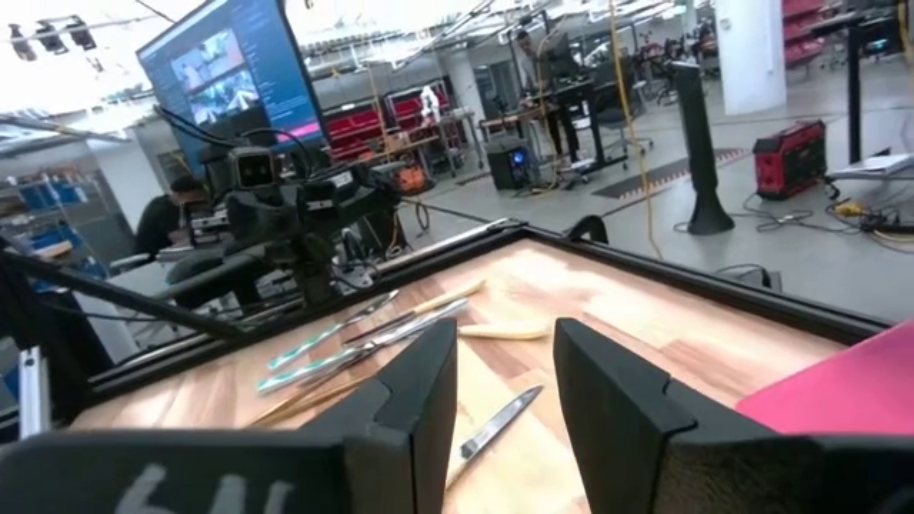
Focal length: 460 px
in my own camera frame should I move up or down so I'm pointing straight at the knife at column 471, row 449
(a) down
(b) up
(a)

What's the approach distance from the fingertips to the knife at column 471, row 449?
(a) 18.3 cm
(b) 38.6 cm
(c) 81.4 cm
(a)

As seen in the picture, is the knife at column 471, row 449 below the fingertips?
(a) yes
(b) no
(a)

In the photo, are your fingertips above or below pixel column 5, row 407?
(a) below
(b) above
(b)

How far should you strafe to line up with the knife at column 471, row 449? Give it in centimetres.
0.5 cm to the left

